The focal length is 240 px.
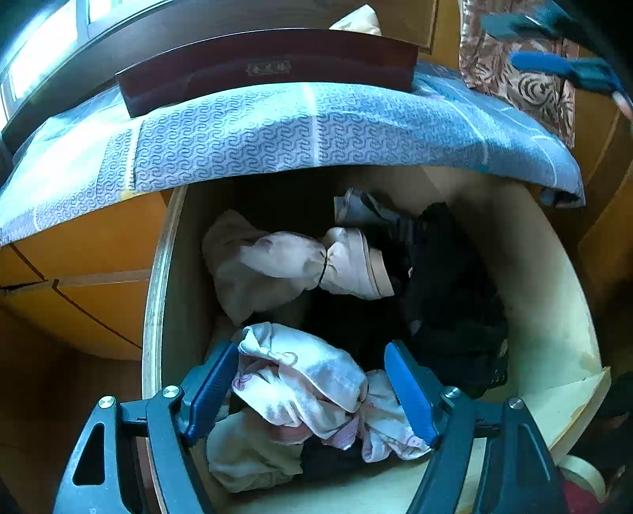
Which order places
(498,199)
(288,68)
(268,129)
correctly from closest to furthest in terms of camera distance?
1. (268,129)
2. (288,68)
3. (498,199)

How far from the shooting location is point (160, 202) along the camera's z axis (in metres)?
0.162

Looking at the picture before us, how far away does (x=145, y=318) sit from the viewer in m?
0.092

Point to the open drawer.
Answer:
[554,301]

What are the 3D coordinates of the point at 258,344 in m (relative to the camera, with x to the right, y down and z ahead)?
(-0.025, 0.033, 0.110)

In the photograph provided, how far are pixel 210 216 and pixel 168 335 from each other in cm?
10.4

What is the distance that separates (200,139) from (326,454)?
0.659 ft

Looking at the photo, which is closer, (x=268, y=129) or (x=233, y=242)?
(x=268, y=129)

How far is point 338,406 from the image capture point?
0.113 metres

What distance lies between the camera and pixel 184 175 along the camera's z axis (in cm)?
10.4

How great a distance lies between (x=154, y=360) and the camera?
0.083 metres

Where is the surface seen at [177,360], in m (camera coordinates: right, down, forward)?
(-0.063, 0.040, 0.097)

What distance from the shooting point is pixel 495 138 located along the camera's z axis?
0.107m

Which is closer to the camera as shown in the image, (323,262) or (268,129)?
(268,129)

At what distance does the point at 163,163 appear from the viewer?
100mm

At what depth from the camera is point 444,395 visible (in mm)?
67

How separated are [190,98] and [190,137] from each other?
96mm

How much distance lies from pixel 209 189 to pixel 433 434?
0.201 meters
